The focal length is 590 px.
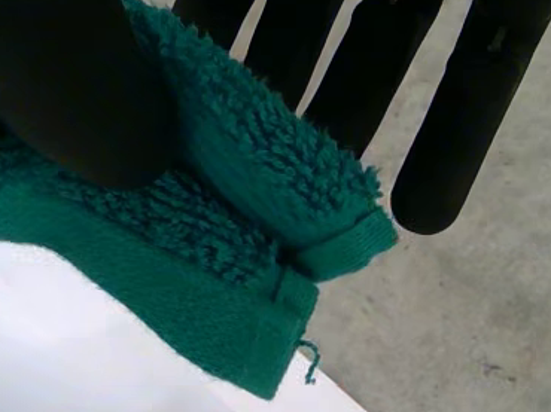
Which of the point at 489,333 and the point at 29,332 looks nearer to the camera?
the point at 29,332

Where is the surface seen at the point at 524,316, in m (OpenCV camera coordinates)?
(0.220, 0.097, 0.527)

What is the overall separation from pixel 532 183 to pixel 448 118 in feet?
1.428

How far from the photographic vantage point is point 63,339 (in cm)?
36.0

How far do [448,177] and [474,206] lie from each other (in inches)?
17.02

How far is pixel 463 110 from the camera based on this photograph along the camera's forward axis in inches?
4.96

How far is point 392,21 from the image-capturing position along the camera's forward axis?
5.20 inches

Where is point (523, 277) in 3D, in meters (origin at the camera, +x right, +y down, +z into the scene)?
(0.218, 0.063, 0.526)

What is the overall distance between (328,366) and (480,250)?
184mm

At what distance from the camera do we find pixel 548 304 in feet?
1.706

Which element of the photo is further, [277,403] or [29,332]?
[277,403]

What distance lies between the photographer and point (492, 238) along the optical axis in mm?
534

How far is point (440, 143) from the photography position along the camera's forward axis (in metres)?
0.129

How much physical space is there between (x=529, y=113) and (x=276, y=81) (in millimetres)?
443

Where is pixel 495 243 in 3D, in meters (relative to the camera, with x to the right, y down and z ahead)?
(0.195, 0.033, 0.533)

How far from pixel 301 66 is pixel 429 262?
0.443 meters

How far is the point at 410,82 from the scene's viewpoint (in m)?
0.558

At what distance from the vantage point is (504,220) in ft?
1.738

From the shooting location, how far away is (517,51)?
4.81 inches

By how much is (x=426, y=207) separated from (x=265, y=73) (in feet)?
0.159
